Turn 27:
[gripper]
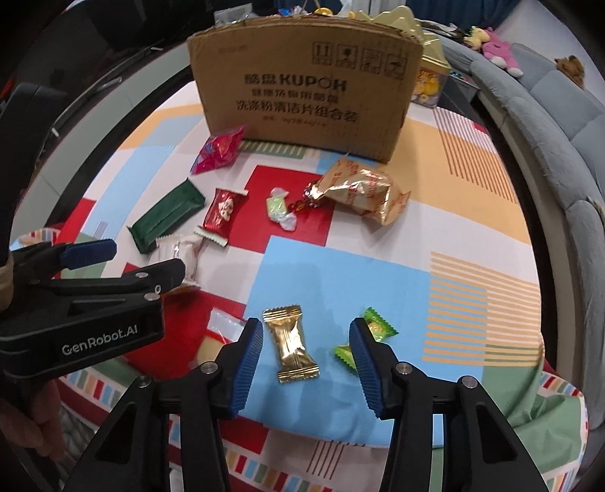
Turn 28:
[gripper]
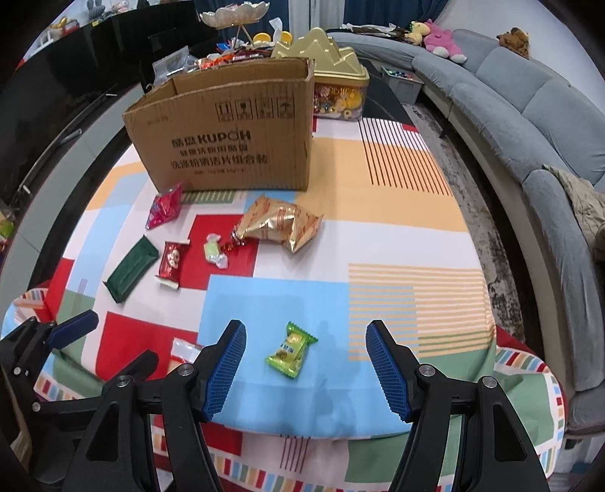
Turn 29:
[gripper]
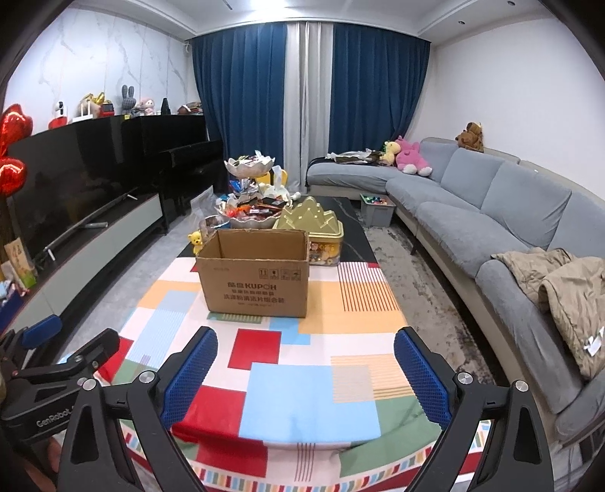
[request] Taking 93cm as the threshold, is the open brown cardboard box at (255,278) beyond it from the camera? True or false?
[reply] False.
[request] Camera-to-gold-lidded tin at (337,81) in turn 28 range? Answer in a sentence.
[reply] That's 32.3cm.
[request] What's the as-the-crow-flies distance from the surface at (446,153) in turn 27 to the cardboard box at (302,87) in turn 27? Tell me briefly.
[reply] 22.3cm or so.
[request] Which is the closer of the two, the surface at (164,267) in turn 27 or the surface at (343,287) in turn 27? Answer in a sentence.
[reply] It looks like the surface at (164,267) in turn 27 is nearer.
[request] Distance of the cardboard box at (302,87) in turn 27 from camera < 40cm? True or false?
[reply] True.
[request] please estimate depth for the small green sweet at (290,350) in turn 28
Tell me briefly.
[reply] Somewhere near 19.2cm.
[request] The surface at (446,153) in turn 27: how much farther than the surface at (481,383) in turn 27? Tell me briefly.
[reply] Something like 11.9cm.
